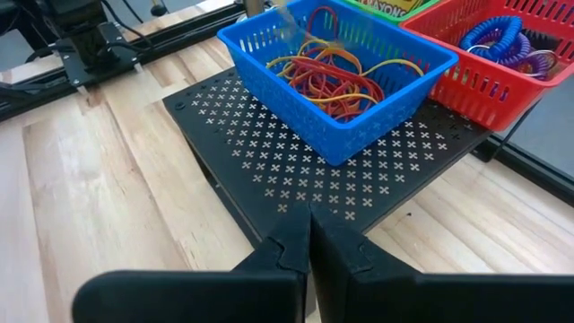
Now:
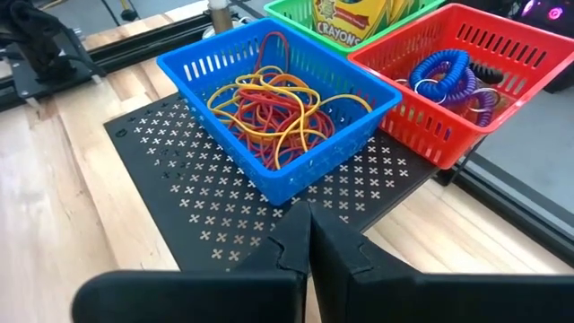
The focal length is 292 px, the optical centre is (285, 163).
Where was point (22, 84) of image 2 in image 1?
[73, 74]
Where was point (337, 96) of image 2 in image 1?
[388, 61]
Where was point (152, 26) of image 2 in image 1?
[185, 17]
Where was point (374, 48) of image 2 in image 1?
[422, 18]
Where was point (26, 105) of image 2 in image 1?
[77, 93]
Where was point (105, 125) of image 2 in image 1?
[162, 100]
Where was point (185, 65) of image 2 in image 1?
[241, 39]
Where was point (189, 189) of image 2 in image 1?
[250, 154]
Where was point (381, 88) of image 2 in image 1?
[436, 51]
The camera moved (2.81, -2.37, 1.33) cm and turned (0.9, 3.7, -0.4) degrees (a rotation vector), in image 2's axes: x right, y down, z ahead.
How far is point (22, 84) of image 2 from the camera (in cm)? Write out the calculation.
Match in image 1: (73, 74)
Lens distortion: small
With the camera's turn undone = (73, 74) rotated by (-0.9, -3.7, 0.4) degrees = (45, 73)
Parallax in x = 45 - 22 = 23 px
Pixels from centre = 45 - 285 = -240 px
Depth = (focal length * move right - pixels from centre * move ahead) / parallax = (292 * 2.81 - (-240) * 1.33) / 23 = (820.52 - (-319.2)) / 23 = 1139.72 / 23 = 49.6 cm
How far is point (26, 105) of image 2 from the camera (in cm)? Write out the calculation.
Match in image 1: (77, 93)
Lens distortion: small
With the camera's turn undone = (77, 93) rotated by (-0.9, -3.7, 0.4) degrees = (49, 93)
Parallax in x = 49 - 26 = 23 px
Pixels from centre = 49 - 285 = -236 px
Depth = (focal length * move right - pixels from centre * move ahead) / parallax = (292 * 2.81 - (-236) * 1.33) / 23 = (820.52 - (-313.88)) / 23 = 1134.4 / 23 = 49.3 cm
